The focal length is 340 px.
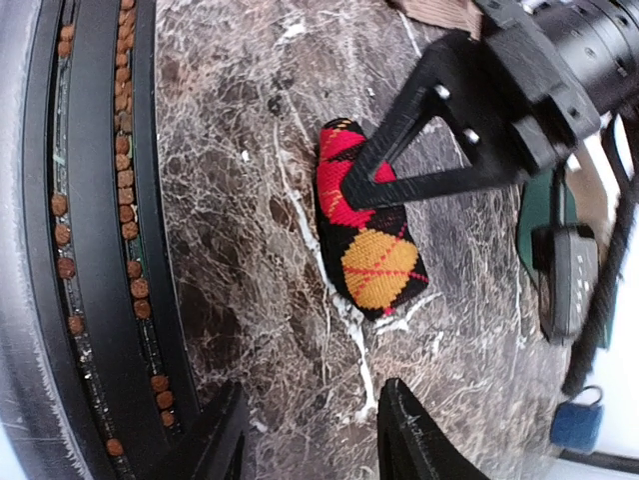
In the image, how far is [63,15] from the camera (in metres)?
0.107

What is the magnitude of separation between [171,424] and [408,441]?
0.370 feet

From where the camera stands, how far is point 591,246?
107mm

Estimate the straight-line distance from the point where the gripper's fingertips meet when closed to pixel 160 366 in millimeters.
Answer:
74

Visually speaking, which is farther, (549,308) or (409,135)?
(409,135)

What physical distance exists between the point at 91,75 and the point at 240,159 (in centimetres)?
8.2

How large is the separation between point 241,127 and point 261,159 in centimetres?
1.9

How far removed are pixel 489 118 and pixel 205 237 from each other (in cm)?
12.8

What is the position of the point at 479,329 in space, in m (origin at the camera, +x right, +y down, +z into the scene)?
(0.150, 0.079, 0.270)

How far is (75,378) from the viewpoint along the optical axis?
107mm

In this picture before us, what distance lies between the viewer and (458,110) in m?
0.118

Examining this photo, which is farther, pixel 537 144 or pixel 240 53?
pixel 240 53

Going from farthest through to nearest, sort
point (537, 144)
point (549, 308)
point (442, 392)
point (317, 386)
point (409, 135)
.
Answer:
point (442, 392) → point (317, 386) → point (409, 135) → point (549, 308) → point (537, 144)

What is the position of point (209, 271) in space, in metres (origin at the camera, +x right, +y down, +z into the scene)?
(-0.044, 0.014, 0.145)

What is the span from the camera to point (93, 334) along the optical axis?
115 millimetres

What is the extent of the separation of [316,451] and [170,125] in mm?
185

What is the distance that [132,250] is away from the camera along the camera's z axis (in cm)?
12.8

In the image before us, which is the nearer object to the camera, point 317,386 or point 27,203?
point 27,203

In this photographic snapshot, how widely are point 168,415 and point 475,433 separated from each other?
286mm

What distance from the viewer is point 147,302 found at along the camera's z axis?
12.9cm

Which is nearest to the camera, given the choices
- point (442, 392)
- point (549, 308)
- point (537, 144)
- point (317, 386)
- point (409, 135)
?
point (537, 144)

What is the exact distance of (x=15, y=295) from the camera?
95mm

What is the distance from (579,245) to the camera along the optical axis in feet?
0.359

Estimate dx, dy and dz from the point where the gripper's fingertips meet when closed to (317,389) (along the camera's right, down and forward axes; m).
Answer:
(0.003, 0.028, 0.079)

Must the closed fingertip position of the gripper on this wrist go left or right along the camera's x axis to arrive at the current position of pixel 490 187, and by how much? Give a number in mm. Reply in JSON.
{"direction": "right", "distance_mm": 70}

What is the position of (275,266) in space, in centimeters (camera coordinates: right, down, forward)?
(-1.7, 1.3, 16.4)

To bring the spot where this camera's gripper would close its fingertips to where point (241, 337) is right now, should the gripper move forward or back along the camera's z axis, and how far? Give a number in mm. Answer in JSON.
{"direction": "forward", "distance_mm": 58}
